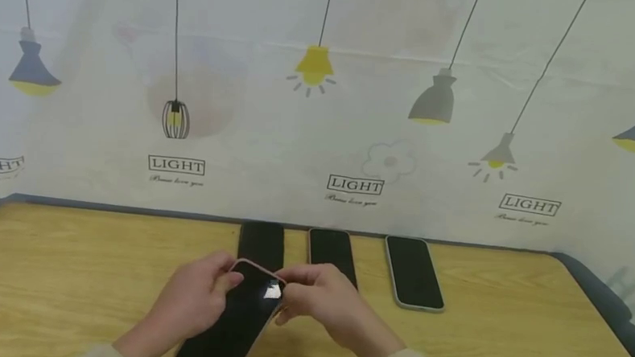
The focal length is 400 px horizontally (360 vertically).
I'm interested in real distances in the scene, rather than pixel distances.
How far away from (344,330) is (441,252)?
35.7 cm

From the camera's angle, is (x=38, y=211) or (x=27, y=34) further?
(x=38, y=211)

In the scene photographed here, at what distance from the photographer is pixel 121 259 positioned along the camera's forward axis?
60.1 centimetres

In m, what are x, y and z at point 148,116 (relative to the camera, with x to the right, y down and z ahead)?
(-0.252, -0.102, 0.572)

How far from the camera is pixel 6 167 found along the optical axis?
573mm

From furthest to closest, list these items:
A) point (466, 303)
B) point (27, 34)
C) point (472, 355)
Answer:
point (466, 303)
point (472, 355)
point (27, 34)

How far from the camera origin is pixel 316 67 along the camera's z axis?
1.806ft

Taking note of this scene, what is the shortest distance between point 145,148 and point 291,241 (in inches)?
11.71

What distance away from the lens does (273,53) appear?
53.2cm

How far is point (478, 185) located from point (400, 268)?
0.645 ft

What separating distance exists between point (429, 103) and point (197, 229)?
433mm

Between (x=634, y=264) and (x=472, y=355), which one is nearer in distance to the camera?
(x=472, y=355)

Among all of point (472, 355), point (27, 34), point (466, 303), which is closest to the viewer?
point (27, 34)

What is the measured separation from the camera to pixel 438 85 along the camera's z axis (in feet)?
1.938

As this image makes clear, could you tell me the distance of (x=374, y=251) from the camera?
707mm

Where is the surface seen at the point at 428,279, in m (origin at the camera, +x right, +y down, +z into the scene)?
(0.170, 0.174, 0.677)

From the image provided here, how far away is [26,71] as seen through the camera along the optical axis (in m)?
0.489

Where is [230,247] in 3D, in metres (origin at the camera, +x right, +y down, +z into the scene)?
(-0.143, 0.125, 0.659)

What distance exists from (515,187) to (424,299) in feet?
0.831

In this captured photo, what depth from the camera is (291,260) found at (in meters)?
0.679

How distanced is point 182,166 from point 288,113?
7.86 inches

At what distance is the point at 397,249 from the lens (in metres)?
0.720
